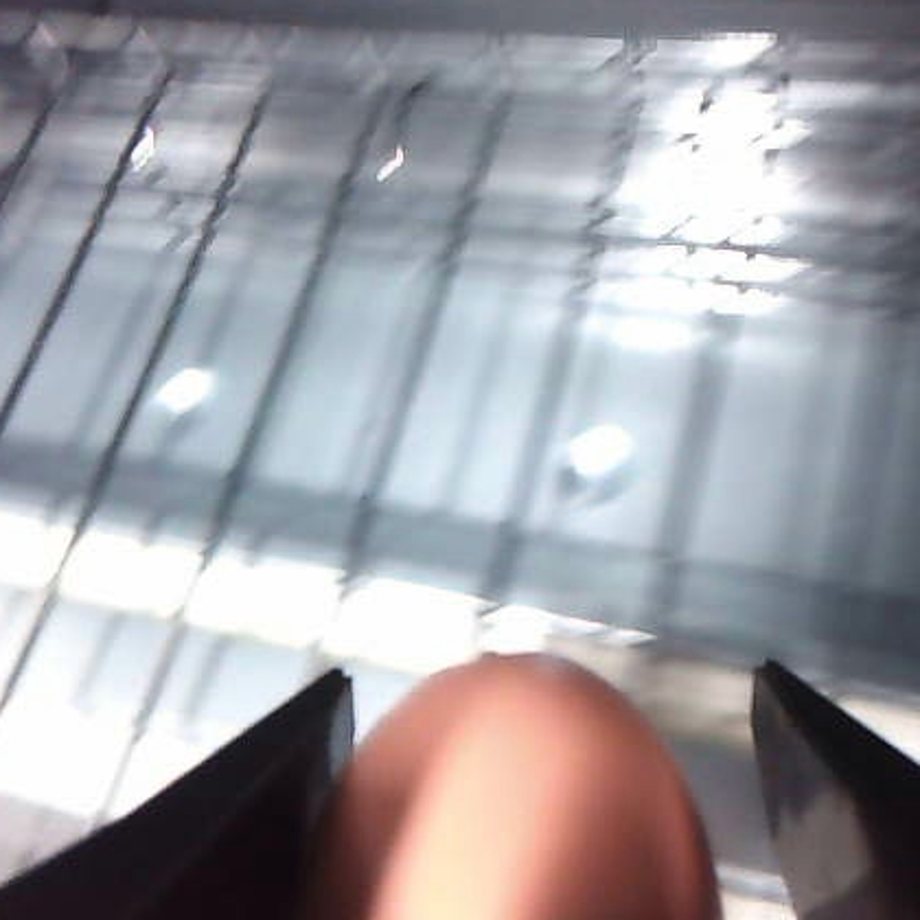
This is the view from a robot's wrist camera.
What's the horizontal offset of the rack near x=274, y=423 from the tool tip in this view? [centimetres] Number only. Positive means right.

-6.9

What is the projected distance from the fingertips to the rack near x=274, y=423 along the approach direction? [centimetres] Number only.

12.5

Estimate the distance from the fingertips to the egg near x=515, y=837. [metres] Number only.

0.034

